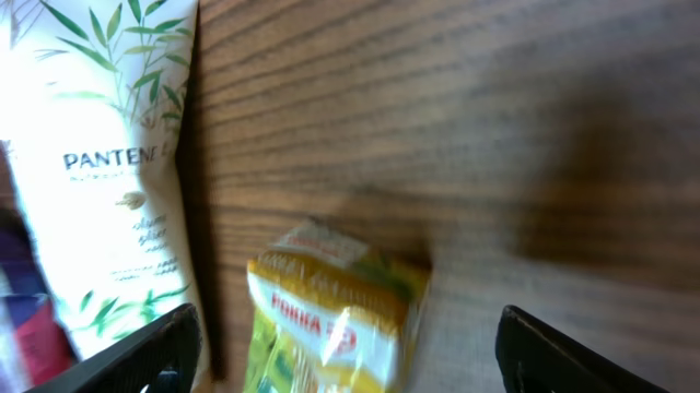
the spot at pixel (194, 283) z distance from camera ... 0.166 m.
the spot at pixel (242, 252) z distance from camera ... 0.169 m.
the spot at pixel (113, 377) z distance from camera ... 0.062 m.
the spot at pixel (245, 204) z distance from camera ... 0.161 m.
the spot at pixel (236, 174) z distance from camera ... 0.159 m.
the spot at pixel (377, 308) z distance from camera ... 0.101 m.
